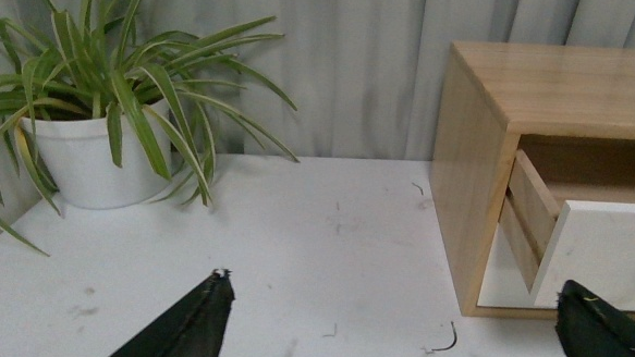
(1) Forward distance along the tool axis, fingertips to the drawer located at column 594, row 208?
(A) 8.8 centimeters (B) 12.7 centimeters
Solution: (B)
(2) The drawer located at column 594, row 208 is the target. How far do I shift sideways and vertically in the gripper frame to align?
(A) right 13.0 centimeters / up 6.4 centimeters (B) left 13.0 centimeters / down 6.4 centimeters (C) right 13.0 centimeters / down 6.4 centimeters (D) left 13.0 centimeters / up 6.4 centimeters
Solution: (C)
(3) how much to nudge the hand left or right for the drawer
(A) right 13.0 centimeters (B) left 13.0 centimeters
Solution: (A)
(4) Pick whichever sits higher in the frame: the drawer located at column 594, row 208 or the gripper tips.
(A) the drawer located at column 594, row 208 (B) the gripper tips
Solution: (A)
